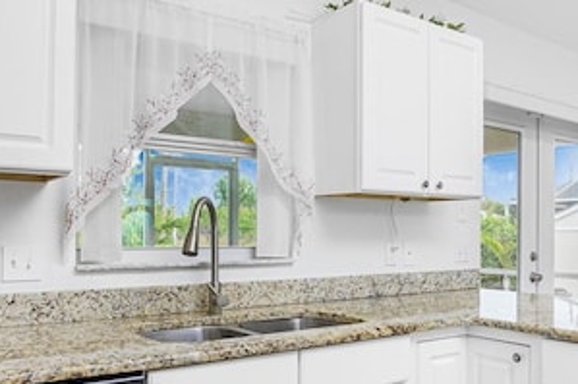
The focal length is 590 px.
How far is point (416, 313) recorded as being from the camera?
2.12 m

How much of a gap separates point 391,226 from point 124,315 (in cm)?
138

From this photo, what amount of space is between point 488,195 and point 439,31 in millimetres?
1293

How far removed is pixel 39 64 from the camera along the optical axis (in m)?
1.65

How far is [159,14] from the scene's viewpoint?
7.03ft

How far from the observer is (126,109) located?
6.64 feet

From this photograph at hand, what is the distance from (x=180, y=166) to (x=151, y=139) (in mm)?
159

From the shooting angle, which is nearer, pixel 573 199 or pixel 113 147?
pixel 113 147

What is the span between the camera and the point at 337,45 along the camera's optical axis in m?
2.49

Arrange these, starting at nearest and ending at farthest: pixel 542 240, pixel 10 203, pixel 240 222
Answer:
pixel 10 203, pixel 240 222, pixel 542 240

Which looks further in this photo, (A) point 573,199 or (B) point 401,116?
(A) point 573,199

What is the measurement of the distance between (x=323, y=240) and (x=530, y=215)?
1.74m

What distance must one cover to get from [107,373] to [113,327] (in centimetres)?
49

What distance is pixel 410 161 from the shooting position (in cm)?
253

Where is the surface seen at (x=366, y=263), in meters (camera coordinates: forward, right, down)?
(2.75, 0.36, 0.34)

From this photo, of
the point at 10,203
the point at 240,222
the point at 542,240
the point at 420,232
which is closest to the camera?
the point at 10,203

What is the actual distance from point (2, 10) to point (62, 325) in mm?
936

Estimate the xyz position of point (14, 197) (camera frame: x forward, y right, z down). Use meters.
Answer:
(1.89, -0.86, 0.02)

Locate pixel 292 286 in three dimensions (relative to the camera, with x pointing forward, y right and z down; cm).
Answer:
(246, 2, 40)

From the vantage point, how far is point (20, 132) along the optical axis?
1.61 m

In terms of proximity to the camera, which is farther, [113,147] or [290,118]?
[290,118]

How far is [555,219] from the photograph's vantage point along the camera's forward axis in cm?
380

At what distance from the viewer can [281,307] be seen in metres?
2.33
